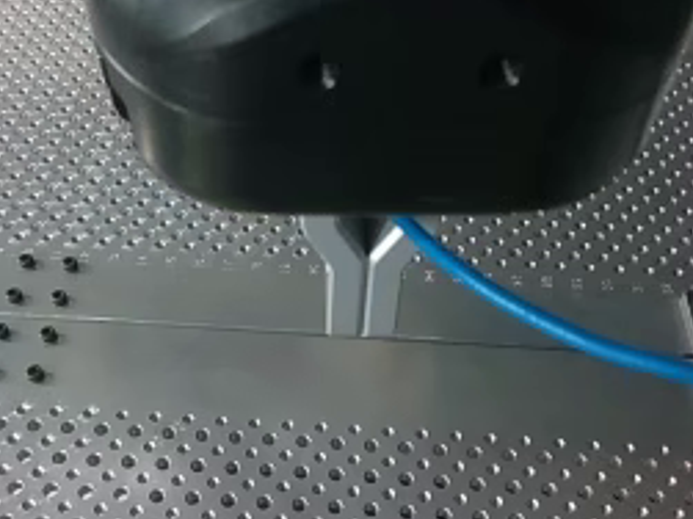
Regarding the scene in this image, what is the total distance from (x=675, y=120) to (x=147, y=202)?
1.411 ft

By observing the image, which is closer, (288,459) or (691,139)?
(288,459)

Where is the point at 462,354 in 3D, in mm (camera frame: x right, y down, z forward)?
(74, 61, 538)

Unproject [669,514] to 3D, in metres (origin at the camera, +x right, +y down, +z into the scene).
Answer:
(0.179, 0.142, 0.474)

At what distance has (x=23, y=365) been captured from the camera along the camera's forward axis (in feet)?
1.678

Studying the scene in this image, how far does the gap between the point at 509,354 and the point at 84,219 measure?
0.312m

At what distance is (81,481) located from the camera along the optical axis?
1.518 ft

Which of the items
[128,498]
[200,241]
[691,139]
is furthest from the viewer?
[691,139]

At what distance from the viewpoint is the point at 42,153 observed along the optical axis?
64.0 cm

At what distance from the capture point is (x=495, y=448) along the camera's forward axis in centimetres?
49.5

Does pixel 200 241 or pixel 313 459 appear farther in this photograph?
pixel 200 241

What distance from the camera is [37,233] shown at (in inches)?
23.02

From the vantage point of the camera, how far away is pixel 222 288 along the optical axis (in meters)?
0.562

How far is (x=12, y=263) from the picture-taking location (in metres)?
0.565

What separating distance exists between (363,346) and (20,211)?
0.270 meters

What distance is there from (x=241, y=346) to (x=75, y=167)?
0.214 m

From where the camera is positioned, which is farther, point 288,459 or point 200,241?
point 200,241

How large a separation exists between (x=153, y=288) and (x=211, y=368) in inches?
3.06

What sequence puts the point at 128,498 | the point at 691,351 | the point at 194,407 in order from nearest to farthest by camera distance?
the point at 128,498 < the point at 194,407 < the point at 691,351

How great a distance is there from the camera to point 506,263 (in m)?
0.592

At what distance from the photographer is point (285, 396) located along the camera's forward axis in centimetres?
50.9

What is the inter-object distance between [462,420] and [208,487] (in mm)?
156

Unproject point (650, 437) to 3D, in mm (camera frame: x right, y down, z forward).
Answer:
(179, 106, 507)
